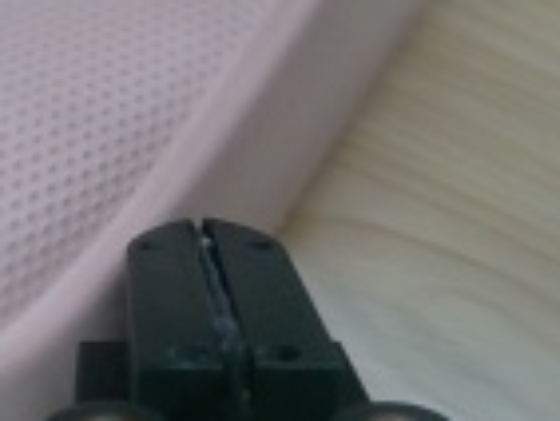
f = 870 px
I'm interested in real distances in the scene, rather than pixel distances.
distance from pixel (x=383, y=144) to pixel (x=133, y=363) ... 77 millimeters.
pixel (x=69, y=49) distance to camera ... 113 millimeters.
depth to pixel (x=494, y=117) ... 145 millimeters.
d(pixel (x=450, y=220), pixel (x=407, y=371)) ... 25 millimeters.
